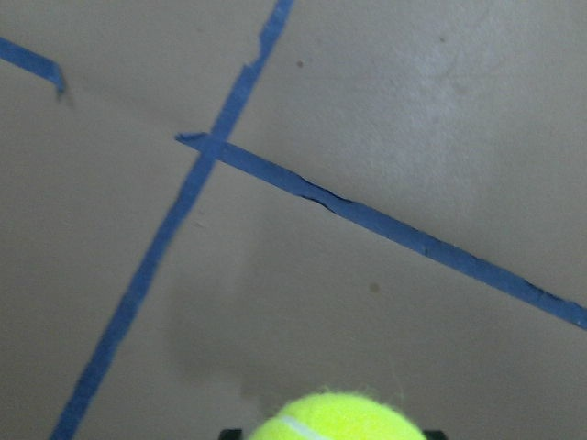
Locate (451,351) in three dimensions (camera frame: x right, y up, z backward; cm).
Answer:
(8.8, -7.4, -23.6)

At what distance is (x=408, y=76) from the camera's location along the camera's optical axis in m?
0.27

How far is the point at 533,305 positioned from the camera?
0.24m

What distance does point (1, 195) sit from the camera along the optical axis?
0.25 metres

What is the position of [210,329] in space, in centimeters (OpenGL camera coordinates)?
(-4.8, -6.3, -24.1)

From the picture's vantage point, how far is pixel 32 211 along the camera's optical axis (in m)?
0.25

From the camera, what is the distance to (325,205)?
24.9 cm

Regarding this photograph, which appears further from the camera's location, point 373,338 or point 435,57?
point 435,57

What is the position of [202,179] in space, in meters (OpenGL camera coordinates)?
(-0.055, 0.024, -0.253)

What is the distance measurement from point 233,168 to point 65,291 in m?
0.12

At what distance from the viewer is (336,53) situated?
0.880 ft

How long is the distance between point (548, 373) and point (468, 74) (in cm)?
18.1

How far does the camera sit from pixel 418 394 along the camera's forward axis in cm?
23.3

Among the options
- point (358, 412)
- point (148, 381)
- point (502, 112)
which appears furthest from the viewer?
point (502, 112)

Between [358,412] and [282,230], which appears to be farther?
[282,230]

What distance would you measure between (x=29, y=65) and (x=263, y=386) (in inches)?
9.62

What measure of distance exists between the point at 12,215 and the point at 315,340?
19.4 cm

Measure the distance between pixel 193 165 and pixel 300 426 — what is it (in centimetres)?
16.3

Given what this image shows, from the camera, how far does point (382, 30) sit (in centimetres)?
27.0

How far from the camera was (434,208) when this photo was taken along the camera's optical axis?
0.25 m

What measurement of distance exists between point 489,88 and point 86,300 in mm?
273

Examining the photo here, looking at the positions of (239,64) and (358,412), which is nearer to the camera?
(358,412)

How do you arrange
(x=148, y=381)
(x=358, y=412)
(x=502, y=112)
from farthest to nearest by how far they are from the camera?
(x=502, y=112) > (x=148, y=381) > (x=358, y=412)
